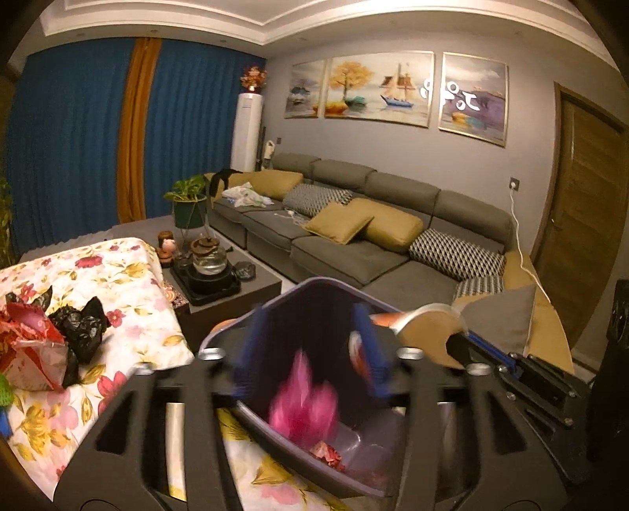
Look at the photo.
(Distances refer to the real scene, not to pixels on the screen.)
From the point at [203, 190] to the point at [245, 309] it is 0.77m.
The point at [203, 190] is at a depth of 1.28m.
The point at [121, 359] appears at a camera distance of 0.20m.
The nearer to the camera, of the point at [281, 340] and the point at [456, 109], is the point at [281, 340].
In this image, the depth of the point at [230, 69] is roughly 2.48m.
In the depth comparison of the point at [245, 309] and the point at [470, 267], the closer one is the point at [245, 309].
